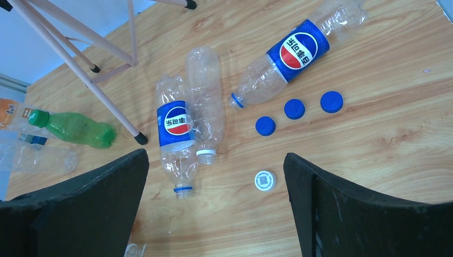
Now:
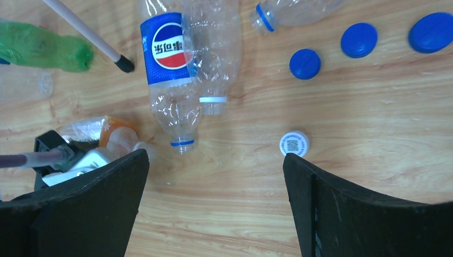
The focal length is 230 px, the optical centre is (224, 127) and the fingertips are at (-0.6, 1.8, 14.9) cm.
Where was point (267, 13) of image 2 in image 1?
[238, 97]
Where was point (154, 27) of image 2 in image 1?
[166, 109]
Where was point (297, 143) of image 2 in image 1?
[266, 178]
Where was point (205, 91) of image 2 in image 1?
[201, 146]
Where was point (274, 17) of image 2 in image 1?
[242, 99]
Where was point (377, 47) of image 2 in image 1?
[306, 112]
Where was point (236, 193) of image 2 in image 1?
[226, 229]
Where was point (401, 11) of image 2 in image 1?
[314, 92]
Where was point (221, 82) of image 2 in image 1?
[212, 140]
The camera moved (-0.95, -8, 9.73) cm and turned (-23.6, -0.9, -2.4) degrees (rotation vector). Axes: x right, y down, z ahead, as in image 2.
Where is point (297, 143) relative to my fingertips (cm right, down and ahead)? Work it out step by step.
Same point in image 1: (266, 178)
Lens distortion: small
Corrected for the turn = (266, 178) rotated by (23.6, 0.9, 2.4) degrees = (269, 84)
Disparity in y = 84 - 143 = -59 px
Pixels from centre = 84 - 127 = -43 px
Depth = (focal length × move down - pixels from centre × move ahead) / disparity = (230 × (-8) - (-43) × 9.73) / (-59) = (-1840 - (-418.39)) / (-59) = -1421.61 / (-59) = 24.1 cm
Right of the camera = (x - centre x) × depth / focal length = (297 - 224) × 24.1 / 230 = 7.6 cm
Down from the camera = (y - centre y) × depth / focal length = (143 - 127) × 24.1 / 230 = 1.7 cm
Offset = (right, down, depth) - fingertips = (7.6, 1.7, 24.1) - (-0.6, 1.8, 14.9) = (8.2, -0.1, 9.2) cm
Would closing now pinch that exact spot? no
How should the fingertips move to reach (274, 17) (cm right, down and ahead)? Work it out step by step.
Same point in image 1: (242, 99)
Lens distortion: small
Corrected for the turn = (242, 99) rotated by (23.6, 0.9, 2.4) degrees = (252, -8)
Disparity in y = -8 - 17 = -25 px
Pixels from centre = -8 - 127 = -135 px
Depth = (focal length × move down - pixels from centre × move ahead) / disparity = (230 × (-8) - (-135) × 9.73) / (-25) = (-1840 - (-1313.55)) / (-25) = -526.45 / (-25) = 21.1 cm
Right of the camera = (x - centre x) × depth / focal length = (274 - 224) × 21.1 / 230 = 4.6 cm
Down from the camera = (y - centre y) × depth / focal length = (17 - 127) × 21.1 / 230 = -10.1 cm
Offset = (right, down, depth) - fingertips = (4.6, -10.1, 21.1) - (-0.6, 1.8, 14.9) = (5.2, -11.9, 6.2) cm
Would closing now pinch that exact spot? no
